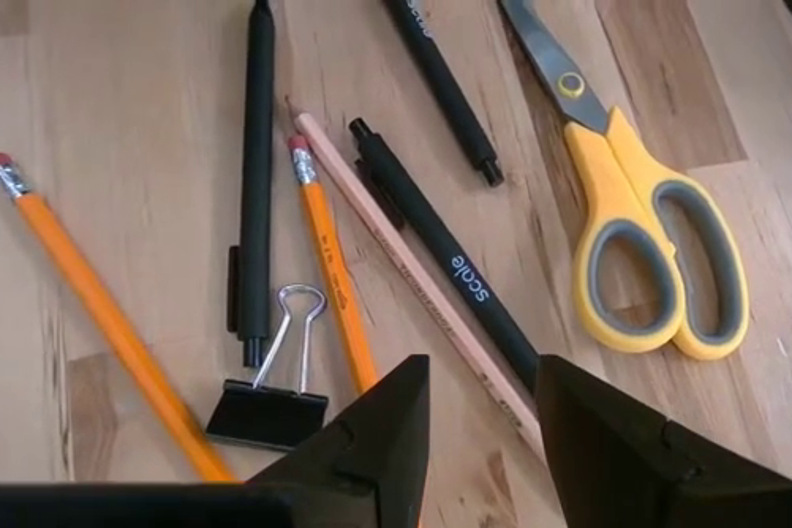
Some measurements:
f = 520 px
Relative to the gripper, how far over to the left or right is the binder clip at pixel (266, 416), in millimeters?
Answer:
Left: 65 millimeters
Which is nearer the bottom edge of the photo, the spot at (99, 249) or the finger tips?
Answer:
The finger tips
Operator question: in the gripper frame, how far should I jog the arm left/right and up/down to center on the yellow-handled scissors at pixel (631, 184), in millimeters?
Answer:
Right: 58 millimeters, then up: 25 millimeters
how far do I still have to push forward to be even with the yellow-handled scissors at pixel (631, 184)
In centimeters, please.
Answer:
9.4 centimeters
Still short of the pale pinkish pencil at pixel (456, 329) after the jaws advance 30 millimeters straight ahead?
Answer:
Yes
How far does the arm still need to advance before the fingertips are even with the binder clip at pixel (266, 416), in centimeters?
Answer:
3.8 centimeters
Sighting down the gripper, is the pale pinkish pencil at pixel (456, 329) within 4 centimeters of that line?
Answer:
Yes
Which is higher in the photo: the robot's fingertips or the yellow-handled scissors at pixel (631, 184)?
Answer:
The yellow-handled scissors at pixel (631, 184)
